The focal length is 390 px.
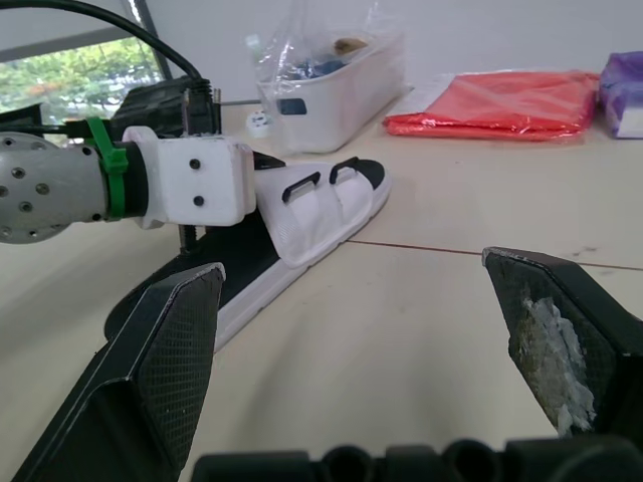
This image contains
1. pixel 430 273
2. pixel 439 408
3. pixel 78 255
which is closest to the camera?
pixel 439 408

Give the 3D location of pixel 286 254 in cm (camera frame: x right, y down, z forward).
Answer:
(-2.5, 0.8, 27.1)

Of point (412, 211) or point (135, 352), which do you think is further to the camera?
point (412, 211)

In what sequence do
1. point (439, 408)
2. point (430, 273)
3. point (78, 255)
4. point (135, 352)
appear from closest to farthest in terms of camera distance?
1. point (135, 352)
2. point (439, 408)
3. point (430, 273)
4. point (78, 255)

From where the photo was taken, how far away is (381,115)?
51.1cm

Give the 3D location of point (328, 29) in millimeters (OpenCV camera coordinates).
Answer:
(5, -254, 465)

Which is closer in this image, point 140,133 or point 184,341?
point 184,341

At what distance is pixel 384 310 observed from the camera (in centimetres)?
23.4

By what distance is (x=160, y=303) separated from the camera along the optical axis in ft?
0.24

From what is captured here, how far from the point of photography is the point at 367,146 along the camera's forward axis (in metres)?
0.45

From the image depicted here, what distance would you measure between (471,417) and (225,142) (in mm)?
178

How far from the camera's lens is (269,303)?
0.827ft

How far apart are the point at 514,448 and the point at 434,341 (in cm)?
16.5

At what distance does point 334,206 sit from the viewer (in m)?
0.30

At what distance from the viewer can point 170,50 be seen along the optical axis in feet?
0.84

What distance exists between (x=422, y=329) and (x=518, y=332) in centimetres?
13.6

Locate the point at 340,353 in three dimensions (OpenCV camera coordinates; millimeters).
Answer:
(9, 60, 213)

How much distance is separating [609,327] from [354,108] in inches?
16.92

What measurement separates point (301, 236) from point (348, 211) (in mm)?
48

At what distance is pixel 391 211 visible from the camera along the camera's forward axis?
1.059ft

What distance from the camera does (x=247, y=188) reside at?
0.22 meters

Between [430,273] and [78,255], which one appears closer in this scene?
[430,273]

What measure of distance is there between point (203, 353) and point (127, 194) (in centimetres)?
17.2
